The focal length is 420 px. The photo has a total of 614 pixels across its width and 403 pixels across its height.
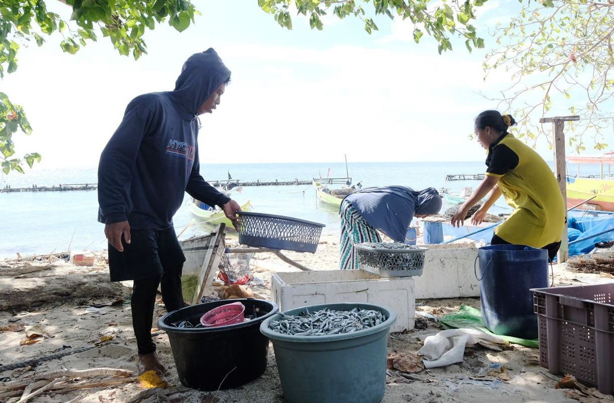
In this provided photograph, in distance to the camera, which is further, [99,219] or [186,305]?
[186,305]

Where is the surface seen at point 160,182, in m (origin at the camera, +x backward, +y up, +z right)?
(-2.74, 0.13, -0.97)

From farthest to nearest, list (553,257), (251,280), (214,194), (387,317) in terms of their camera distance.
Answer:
(251,280) > (553,257) > (214,194) > (387,317)

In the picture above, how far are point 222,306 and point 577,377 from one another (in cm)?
223

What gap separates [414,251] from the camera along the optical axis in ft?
11.8

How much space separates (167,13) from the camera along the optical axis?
325cm

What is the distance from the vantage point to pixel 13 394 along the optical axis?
247 centimetres

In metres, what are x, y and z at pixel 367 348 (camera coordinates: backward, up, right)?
(-2.13, -0.75, 0.31)

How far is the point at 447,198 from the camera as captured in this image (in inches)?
1025

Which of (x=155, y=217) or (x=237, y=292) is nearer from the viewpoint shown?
(x=155, y=217)

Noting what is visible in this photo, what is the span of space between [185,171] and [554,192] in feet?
10.6

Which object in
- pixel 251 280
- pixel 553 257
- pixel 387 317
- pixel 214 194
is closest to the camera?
pixel 387 317

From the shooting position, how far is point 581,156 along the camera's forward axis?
22016mm

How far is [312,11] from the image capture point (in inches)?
198

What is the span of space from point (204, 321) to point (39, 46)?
5004mm

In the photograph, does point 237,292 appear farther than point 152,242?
Yes

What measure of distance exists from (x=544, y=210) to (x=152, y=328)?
3734 mm

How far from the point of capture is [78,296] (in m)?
4.82

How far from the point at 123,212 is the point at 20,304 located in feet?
10.1

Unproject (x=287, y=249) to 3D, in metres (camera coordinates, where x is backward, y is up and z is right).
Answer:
(-3.73, -0.43, -0.17)

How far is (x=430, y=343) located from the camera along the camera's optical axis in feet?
9.88

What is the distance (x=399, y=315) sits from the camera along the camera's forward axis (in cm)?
366

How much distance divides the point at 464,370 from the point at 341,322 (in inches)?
42.5
